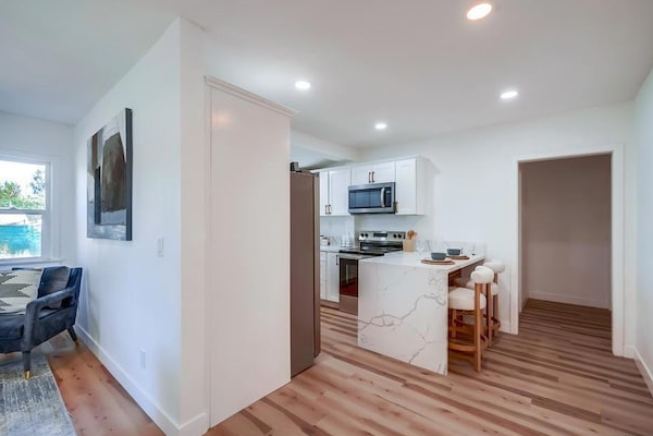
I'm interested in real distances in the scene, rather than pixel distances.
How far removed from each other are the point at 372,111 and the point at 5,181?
423 cm

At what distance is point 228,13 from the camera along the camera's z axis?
1.78 meters

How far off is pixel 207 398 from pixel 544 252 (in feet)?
18.4

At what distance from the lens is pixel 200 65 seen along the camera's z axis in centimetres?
191

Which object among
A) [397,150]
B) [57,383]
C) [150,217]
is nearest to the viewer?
[150,217]

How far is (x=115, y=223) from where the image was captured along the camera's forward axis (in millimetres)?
2474

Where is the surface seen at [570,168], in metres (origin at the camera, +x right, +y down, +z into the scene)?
(4.06, -0.82, 4.94)

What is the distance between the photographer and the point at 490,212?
3.81 metres

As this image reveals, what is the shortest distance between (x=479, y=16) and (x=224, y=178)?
6.13 ft

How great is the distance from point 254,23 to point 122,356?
2725 millimetres

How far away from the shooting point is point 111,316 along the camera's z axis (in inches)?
106

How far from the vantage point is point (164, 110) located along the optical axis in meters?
1.93

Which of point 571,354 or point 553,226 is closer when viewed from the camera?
point 571,354

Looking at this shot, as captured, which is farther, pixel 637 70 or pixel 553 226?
pixel 553 226

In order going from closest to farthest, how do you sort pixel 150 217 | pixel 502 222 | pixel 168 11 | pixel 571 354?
pixel 168 11 < pixel 150 217 < pixel 571 354 < pixel 502 222

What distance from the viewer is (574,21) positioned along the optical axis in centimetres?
181

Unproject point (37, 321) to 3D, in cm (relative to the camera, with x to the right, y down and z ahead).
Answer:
(-258, 92, 268)

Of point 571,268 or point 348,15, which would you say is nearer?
point 348,15

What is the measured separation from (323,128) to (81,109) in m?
2.72

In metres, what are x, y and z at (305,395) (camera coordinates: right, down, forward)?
(-0.17, 1.39, 2.34)

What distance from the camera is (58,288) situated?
3177mm

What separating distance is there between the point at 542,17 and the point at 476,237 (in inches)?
105

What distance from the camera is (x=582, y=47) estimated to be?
6.84ft
